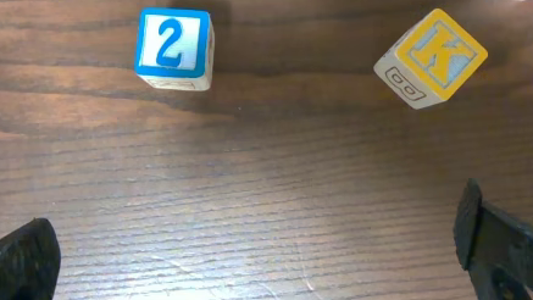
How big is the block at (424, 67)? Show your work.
Physical size ~ 3.9 cm
Edge pixels: (399, 94), (462, 28)
Size in the image = sqrt((462 - 399)**2 + (94 - 28)**2) = 91 px
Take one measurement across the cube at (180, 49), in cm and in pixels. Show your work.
Physical size ~ 3.2 cm
Edge pixels: (136, 46), (213, 52)
Size in the image = sqrt((213 - 136)**2 + (52 - 46)**2) = 77 px
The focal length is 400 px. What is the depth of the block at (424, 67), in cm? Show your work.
Depth = focal length * physical size / size in the image = 400 * 3.9 / 91 = 17.1 cm
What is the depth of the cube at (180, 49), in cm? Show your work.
Depth = focal length * physical size / size in the image = 400 * 3.2 / 77 = 16.6 cm
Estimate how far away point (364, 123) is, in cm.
19.4
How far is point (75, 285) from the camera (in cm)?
18.1
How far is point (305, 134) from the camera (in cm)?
19.3
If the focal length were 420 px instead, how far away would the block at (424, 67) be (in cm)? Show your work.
Depth = focal length * physical size / size in the image = 420 * 3.9 / 91 = 18.0 cm
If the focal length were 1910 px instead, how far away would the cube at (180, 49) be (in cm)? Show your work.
Depth = focal length * physical size / size in the image = 1910 * 3.2 / 77 = 79.4 cm
